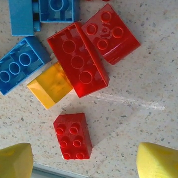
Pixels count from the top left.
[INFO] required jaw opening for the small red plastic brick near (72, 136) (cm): 3.5
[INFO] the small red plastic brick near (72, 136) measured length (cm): 5.0
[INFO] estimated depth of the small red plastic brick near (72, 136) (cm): 20.9
